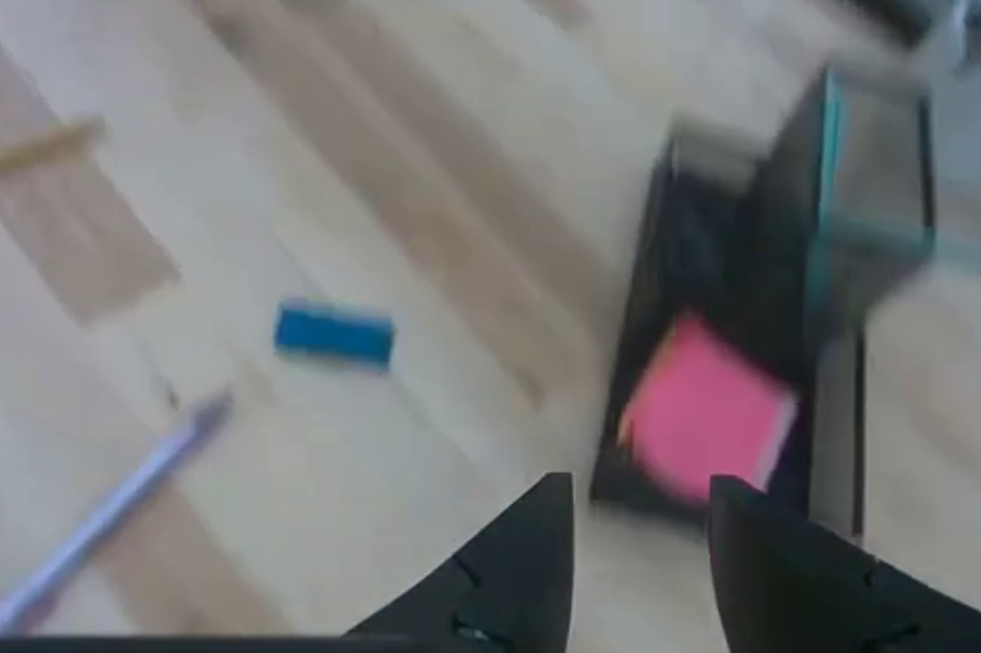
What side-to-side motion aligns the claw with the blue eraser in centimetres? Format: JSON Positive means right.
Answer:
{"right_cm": -12.4}
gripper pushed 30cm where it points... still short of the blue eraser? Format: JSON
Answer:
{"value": false}
